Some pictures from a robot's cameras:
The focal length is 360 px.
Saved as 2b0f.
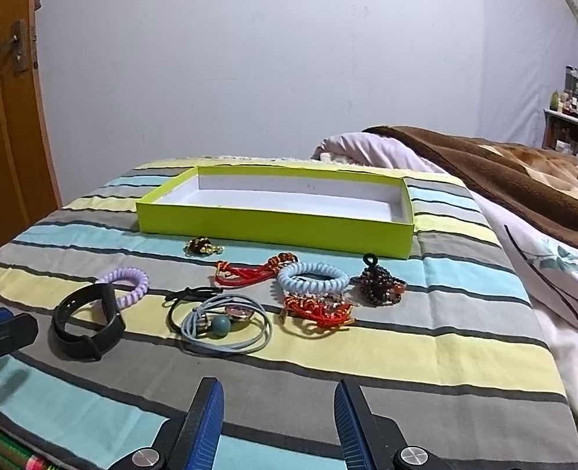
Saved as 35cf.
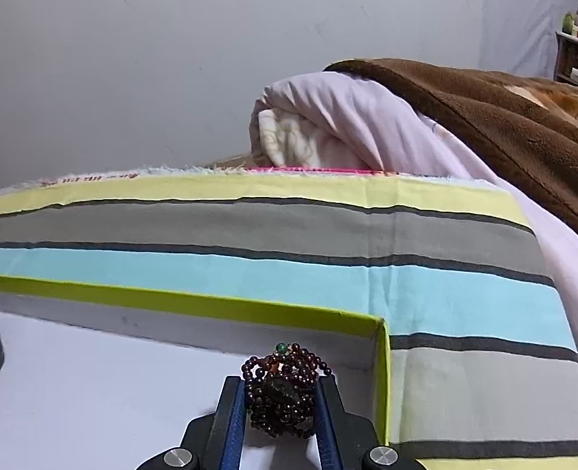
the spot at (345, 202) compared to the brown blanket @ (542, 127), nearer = The spot at (345, 202)
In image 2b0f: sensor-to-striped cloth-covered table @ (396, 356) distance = 20.6 cm
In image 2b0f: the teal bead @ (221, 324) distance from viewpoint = 22.0 cm
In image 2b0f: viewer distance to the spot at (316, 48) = 139.1 cm
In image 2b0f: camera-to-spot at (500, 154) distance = 76.2 cm
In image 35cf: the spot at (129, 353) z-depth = 15.5 cm
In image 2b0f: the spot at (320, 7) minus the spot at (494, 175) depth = 64.0 cm
